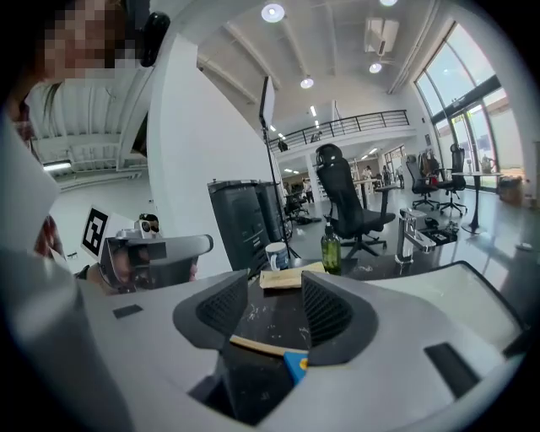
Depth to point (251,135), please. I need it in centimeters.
About 296 centimeters.

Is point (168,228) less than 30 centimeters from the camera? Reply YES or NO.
NO.

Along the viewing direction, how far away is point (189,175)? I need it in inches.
About 23 inches.

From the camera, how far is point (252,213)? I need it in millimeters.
About 1258 millimeters.

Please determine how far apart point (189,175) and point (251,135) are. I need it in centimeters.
About 297 centimeters.

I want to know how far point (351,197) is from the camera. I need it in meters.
About 0.91 meters.

